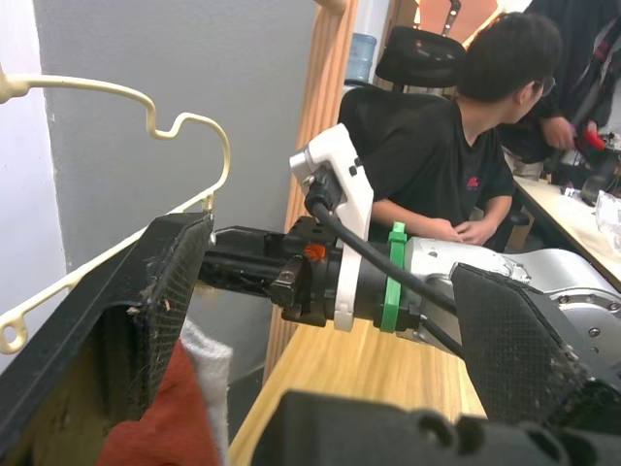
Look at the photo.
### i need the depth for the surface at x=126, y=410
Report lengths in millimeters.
I'd estimate 66 mm.

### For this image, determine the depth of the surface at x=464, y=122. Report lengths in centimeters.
About 91.7 cm.

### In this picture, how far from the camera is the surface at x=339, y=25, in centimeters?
The camera is 43.3 cm from the surface at x=339, y=25.

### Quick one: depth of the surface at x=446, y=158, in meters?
0.898 m, roughly.

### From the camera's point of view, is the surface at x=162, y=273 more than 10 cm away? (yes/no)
No.

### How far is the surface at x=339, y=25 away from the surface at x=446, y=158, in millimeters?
It's about 551 mm.

